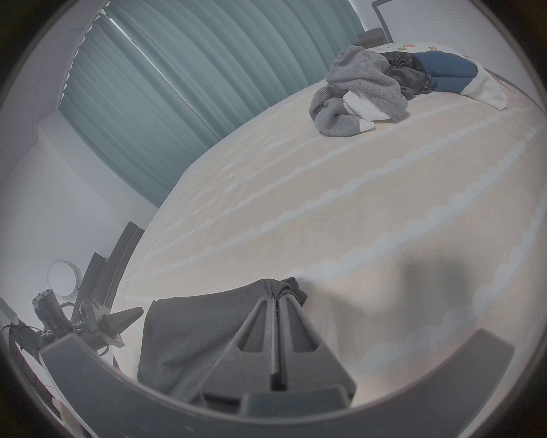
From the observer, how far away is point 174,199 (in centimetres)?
70.1

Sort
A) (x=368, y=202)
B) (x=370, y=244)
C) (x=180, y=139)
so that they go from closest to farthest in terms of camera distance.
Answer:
(x=370, y=244) → (x=368, y=202) → (x=180, y=139)

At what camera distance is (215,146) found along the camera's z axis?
1.035 meters

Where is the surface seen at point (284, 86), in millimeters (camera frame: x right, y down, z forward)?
(96, -1129, 988)

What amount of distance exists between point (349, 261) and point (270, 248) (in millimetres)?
84

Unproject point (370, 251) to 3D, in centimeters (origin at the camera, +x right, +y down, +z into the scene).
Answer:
(7.9, 2.5, 10.6)

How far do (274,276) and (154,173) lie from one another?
2.265 meters

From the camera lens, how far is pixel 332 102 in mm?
236

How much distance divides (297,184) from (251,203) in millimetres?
82

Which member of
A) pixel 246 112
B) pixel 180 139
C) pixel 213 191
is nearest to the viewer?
pixel 213 191

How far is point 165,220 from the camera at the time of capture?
0.540 m

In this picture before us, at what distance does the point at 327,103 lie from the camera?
0.830 ft

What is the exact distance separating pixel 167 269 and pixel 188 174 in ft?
2.806

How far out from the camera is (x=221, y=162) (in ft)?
1.702

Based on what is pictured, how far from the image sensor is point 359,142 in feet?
0.603

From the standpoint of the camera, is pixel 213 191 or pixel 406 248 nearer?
pixel 406 248

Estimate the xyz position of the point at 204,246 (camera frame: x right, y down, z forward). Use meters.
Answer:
(-0.122, 0.047, 0.245)

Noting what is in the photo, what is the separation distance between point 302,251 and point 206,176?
512 millimetres

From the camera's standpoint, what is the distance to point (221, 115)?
116.3cm

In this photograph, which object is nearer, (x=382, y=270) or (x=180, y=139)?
(x=382, y=270)

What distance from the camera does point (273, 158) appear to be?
0.961ft

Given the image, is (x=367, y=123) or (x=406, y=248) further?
(x=367, y=123)

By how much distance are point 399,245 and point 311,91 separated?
84.2 cm
